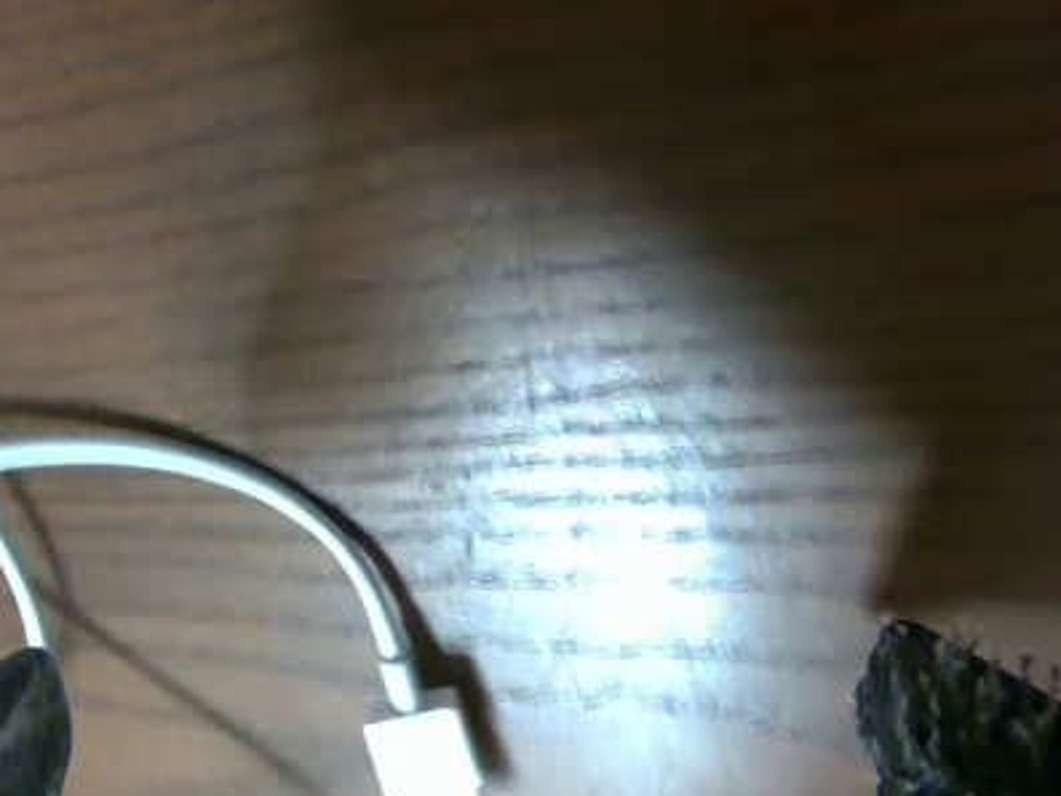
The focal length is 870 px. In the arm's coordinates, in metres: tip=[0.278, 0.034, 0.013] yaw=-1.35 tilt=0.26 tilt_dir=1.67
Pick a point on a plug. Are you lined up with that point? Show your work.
Plug: pixel (415, 743)
Spot straight below the gripper: (490, 594)
Gap right in the image ≈ -0.010 m
Gap up in the image ≈ -0.025 m
Image right, in the arm's axes = (cos(yaw), sin(yaw)) = (cos(-1.35), sin(-1.35)) = (0.219, -0.976)
Image up, in the arm's axes = (-sin(yaw), cos(yaw)) = (0.976, 0.219)
Move = gap right × image right + gap up × image up = -0.010 × (0.219, -0.976) + (-0.025) × (0.976, 0.219) = (-0.027, 0.004) m
Target = tip + move = (0.278, 0.034) + (-0.027, 0.004) = (0.251, 0.038) m
Length of the move = √((-0.027)² + 0.004²) = 0.027 m
Lined up (within 0.02 m)? 0.027 ≥ 0.02, so no
